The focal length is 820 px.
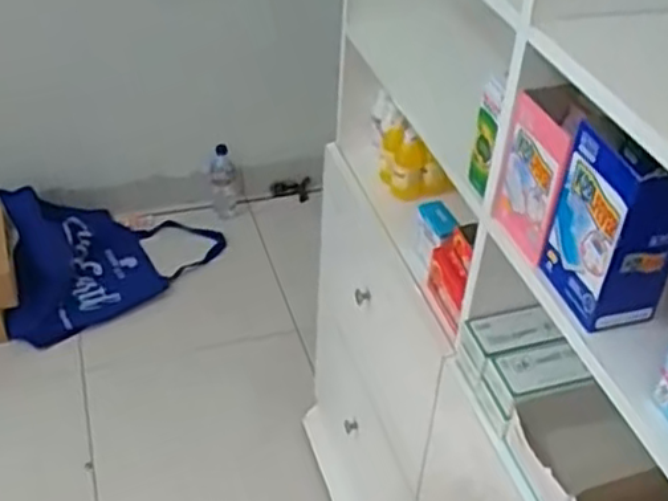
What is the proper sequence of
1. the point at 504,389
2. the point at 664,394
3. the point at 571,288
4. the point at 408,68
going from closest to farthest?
the point at 664,394 → the point at 571,288 → the point at 504,389 → the point at 408,68

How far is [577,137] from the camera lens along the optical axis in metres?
0.70

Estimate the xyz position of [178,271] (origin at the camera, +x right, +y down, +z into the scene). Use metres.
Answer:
(-0.388, 0.051, 2.064)

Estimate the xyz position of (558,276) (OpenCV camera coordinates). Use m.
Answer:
(0.214, 0.025, 0.774)

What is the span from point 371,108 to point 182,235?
3.347 feet

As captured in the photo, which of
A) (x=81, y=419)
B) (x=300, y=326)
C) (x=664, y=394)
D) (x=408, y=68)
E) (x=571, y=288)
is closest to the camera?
(x=664, y=394)

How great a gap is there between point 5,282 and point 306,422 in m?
0.74

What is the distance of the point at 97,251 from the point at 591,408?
1.49 metres

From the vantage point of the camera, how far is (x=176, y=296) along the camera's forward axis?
6.593ft

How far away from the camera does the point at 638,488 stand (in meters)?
0.80

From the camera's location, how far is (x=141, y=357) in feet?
6.16

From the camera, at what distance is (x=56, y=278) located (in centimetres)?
192.3

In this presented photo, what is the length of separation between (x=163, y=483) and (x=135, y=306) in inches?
17.77

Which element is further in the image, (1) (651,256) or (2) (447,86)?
(2) (447,86)

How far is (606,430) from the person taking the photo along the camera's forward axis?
34.93 inches

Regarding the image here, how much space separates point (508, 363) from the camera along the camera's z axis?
35.29 inches

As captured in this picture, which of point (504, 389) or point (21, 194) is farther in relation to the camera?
point (21, 194)

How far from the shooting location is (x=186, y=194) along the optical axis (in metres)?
2.18

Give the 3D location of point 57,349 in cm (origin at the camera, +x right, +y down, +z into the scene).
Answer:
(-61.3, 21.9, 184.9)

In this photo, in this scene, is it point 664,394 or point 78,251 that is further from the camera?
point 78,251

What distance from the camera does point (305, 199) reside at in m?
2.29

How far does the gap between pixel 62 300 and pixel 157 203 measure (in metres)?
0.40

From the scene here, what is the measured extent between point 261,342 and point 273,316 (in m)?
0.07
